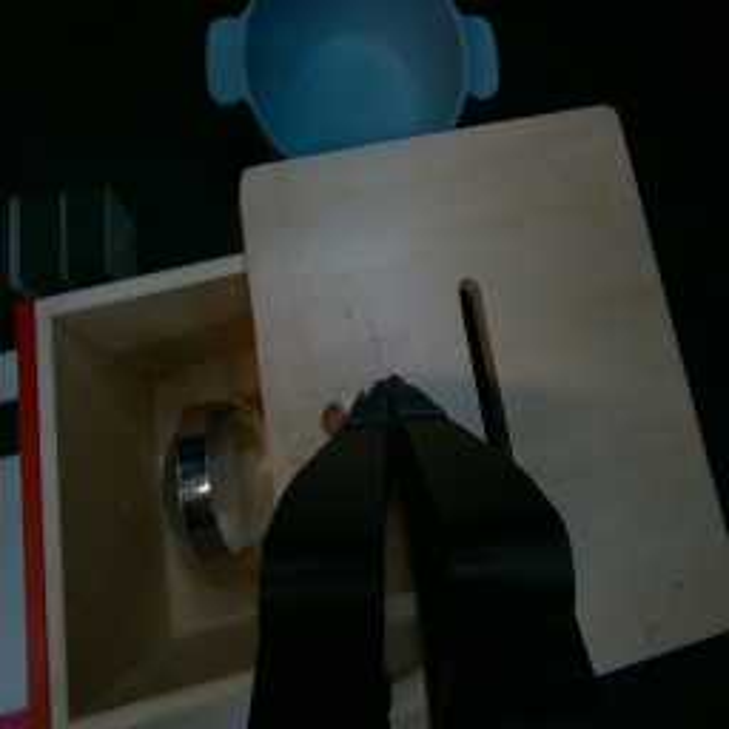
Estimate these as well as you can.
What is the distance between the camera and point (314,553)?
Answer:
About 72 mm
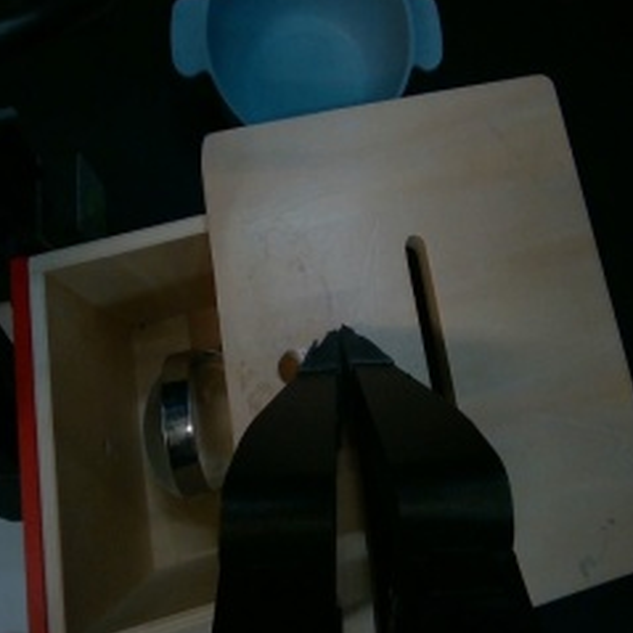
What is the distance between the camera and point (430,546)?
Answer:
About 71 mm
